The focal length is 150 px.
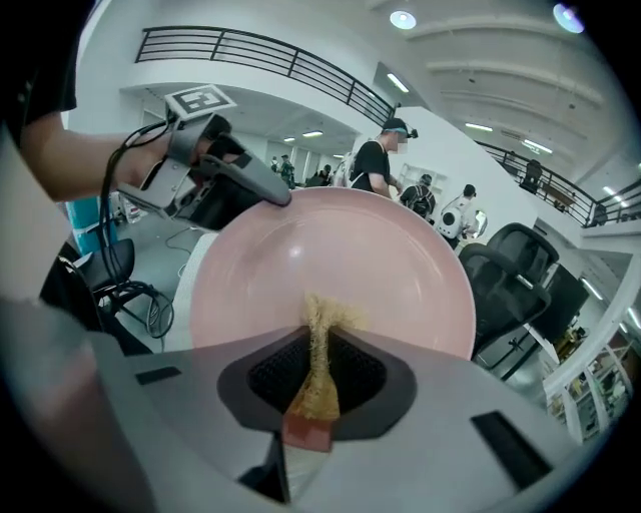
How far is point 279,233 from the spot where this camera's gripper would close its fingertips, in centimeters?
11.4

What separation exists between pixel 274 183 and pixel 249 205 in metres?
0.044

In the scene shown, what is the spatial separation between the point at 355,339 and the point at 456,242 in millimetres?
2922

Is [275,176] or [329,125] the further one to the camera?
[329,125]

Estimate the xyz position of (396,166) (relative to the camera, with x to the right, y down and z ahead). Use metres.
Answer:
(1.751, -1.976, 3.011)

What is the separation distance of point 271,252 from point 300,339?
0.360 ft

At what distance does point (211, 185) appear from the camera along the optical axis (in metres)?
0.148

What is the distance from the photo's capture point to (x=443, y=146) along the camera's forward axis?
2193 millimetres

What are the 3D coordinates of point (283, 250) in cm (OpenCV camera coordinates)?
(-4.4, -0.1, 17.8)

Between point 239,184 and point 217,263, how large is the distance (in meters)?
0.092

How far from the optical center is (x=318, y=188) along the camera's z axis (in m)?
0.184

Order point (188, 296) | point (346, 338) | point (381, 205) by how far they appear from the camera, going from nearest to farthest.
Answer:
point (346, 338), point (381, 205), point (188, 296)

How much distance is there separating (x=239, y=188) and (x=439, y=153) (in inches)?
151.59

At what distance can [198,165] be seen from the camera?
4.87 inches

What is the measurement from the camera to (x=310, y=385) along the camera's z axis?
9.5cm

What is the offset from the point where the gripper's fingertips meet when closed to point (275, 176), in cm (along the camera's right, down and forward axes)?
(-4.4, -13.9, 5.3)

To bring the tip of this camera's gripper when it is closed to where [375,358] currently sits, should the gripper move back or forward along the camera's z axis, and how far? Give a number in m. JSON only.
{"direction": "back", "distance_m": 0.045}

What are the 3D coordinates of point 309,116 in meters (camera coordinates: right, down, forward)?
(-0.240, -3.102, 2.766)

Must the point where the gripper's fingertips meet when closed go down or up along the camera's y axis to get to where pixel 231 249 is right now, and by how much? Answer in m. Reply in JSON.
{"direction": "up", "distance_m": 0.055}

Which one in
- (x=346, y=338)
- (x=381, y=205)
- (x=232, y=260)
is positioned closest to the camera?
(x=346, y=338)

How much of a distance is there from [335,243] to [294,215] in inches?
2.43

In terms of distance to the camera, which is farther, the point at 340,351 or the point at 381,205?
the point at 381,205

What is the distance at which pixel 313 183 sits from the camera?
2.271 metres

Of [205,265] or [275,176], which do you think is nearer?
[205,265]

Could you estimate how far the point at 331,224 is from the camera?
0.620 feet

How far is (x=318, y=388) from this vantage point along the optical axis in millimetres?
94

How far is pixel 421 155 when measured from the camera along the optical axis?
2605 mm
